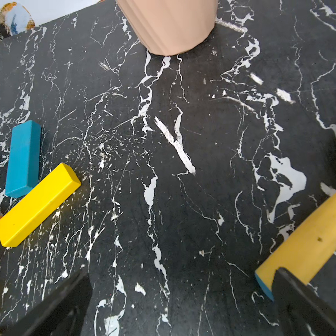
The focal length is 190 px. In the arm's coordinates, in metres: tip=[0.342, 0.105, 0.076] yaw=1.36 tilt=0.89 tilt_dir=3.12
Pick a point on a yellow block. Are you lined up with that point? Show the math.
Yellow block: at (38, 204)
Spot straight below the gripper: (201, 270)
Gap right in the image ≈ -0.164 m
Gap up in the image ≈ 0.055 m
Image right, in the arm's axes = (cos(yaw), sin(yaw)) = (cos(1.36), sin(1.36)) = (0.209, 0.978)
Image up, in the arm's axes = (-sin(yaw), cos(yaw)) = (-0.978, 0.209)
Move = gap right * image right + gap up * image up = -0.164 * (0.209, 0.978) + 0.055 * (-0.978, 0.209) = (-0.088, -0.149) m
New position = tip + move = (0.342, 0.105) + (-0.088, -0.149) = (0.254, -0.044) m
Distance to move = sqrt((-0.088)^2 + (-0.149)^2) = 0.173 m
Lined up (within 0.02 m)? 0.173 >= 0.02, so no
